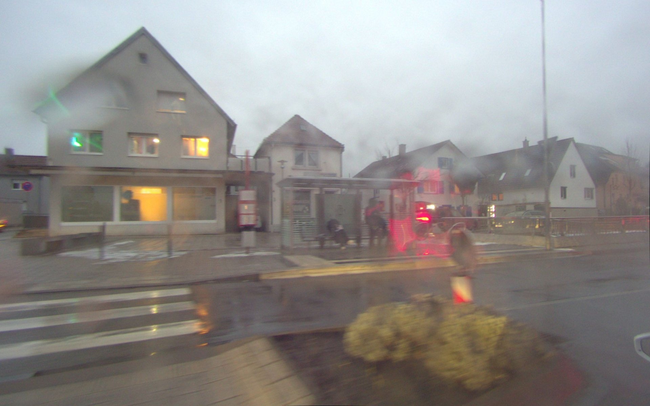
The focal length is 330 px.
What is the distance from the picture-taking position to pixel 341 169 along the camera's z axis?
86.4 ft

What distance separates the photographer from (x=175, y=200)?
70.9 ft

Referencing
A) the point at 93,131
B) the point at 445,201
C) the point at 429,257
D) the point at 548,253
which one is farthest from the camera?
the point at 445,201

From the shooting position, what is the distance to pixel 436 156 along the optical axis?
31.5m

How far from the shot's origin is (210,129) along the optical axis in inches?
873

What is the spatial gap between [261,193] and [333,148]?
6.99 m

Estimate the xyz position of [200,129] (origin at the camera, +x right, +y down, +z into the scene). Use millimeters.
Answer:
(-8355, -4819, 22012)

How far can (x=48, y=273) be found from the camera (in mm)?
7219

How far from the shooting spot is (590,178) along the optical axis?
131 ft

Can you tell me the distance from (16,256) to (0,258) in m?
0.79

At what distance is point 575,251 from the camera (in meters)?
11.0

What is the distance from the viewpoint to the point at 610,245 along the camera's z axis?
11.9 meters

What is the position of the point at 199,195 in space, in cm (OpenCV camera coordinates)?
(-850, -63, 2211)

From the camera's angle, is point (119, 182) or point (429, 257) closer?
point (429, 257)

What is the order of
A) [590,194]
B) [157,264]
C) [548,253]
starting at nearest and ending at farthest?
[157,264], [548,253], [590,194]

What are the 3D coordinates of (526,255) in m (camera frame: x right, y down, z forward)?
(6.03, 1.47, 10.09)

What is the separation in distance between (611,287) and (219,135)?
21.3 meters

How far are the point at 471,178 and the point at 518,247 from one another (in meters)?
20.4

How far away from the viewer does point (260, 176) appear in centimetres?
2378

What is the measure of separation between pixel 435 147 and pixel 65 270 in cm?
2909

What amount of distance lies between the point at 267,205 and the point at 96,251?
14.6 metres

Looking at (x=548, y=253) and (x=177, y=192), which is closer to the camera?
(x=548, y=253)

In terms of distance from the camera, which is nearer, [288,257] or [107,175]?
[288,257]
